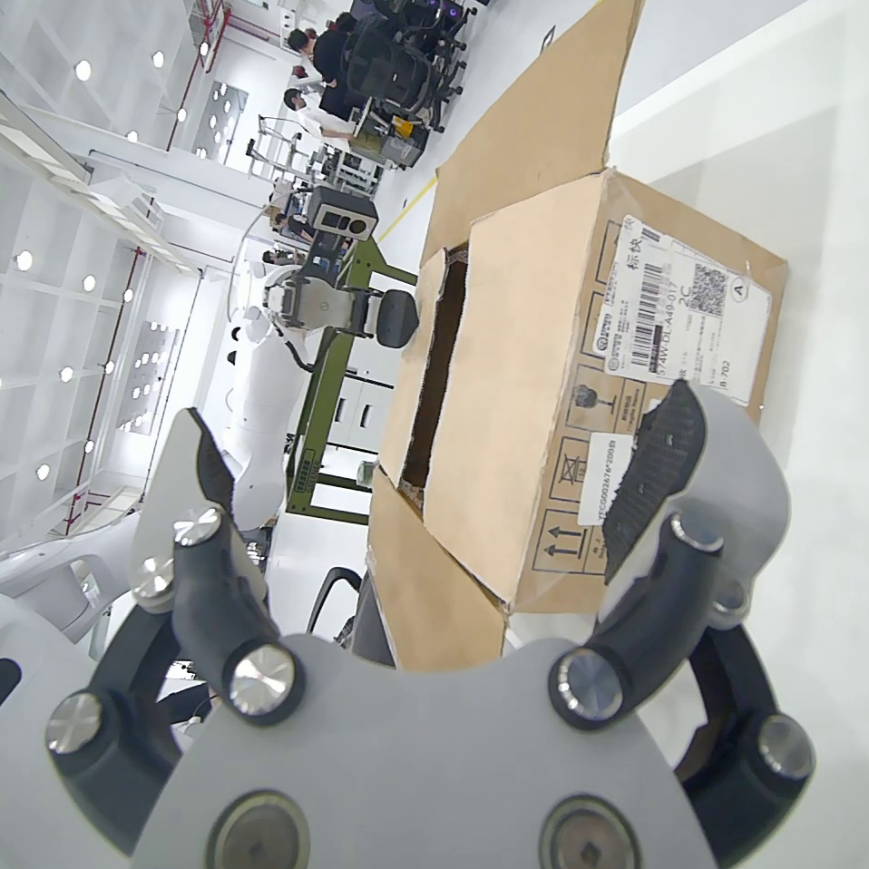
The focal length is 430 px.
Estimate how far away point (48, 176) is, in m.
4.720
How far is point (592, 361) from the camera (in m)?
0.219
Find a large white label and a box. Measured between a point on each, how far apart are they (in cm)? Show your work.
Large white label: pixel (678, 313), depth ≈ 23.5 cm
Box: pixel (564, 280), depth ≈ 22.5 cm
Difference across the image ≈ 6.9 cm
Depth difference = 23.5 − 22.5 = 1.0 cm
Total distance = √(difference across the image² + depth difference²) = √(6.9² + 1.0²) = 7.0 cm
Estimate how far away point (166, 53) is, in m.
5.684
